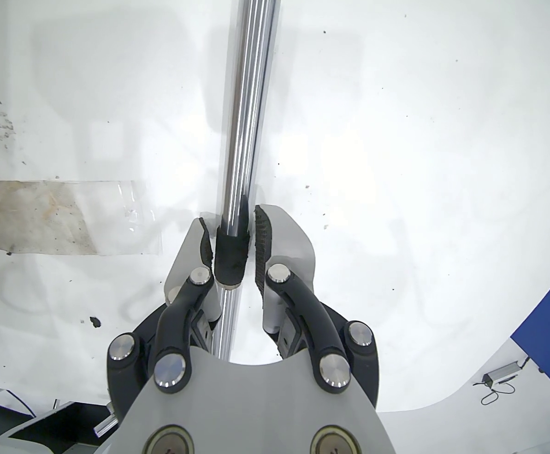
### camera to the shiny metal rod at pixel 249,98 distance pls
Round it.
About 9 cm.

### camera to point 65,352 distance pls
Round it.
About 17 cm.

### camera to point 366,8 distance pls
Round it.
About 8 cm.

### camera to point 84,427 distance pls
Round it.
About 49 cm.

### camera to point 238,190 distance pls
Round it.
About 11 cm.

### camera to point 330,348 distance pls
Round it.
About 6 cm.

